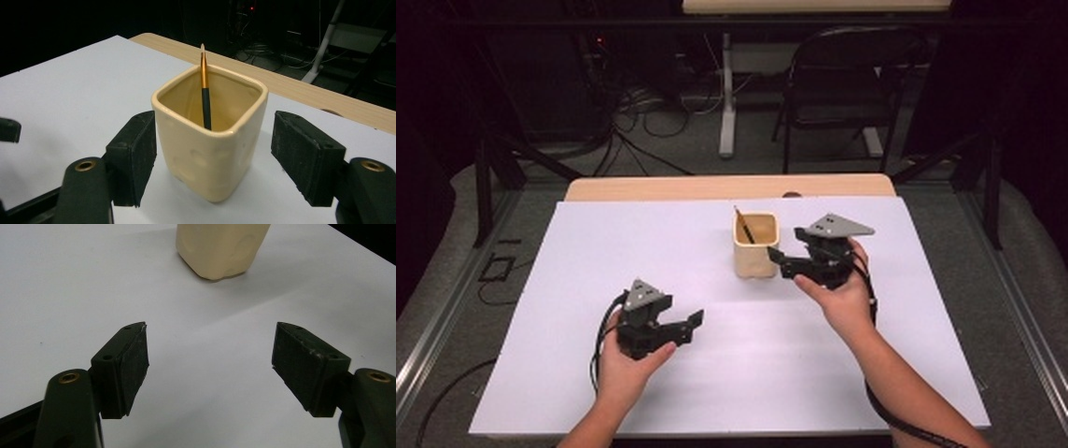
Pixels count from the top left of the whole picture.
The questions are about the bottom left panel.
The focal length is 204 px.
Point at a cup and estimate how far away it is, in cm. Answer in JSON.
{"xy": [219, 246], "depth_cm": 20.1}
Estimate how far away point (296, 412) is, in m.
0.166
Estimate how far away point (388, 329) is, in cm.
26.0
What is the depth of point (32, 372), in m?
0.143
